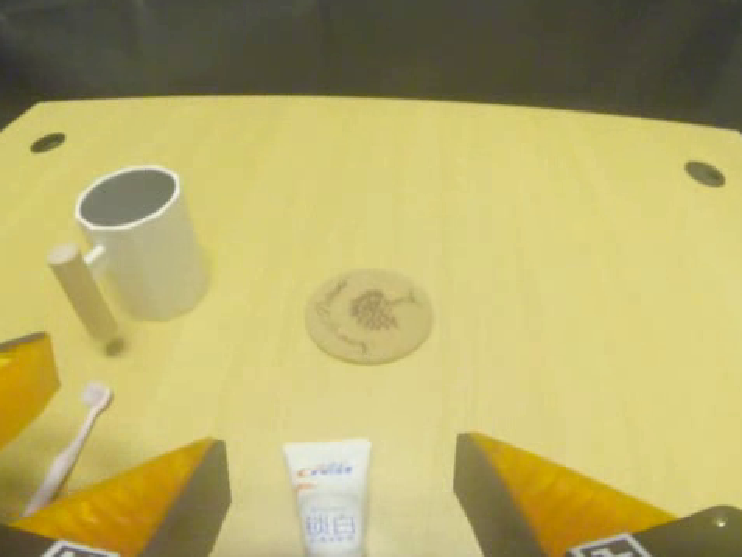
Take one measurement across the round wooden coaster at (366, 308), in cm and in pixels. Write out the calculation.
Actual size ~ 8.7 cm
Opposite edges: (307, 316), (431, 316)
Apparent size = 431 - 307 = 124 px
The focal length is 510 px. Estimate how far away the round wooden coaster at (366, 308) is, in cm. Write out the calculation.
Distance = focal length * actual size / apparent size = 510 * 8.7 / 124 = 35.8 cm
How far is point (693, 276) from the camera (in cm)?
35.7
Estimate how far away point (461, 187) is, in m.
0.482
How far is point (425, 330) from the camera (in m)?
0.341
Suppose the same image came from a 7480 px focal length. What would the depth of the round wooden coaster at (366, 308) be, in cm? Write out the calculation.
Distance = focal length * actual size / apparent size = 7480 * 8.7 / 124 = 524.8 cm
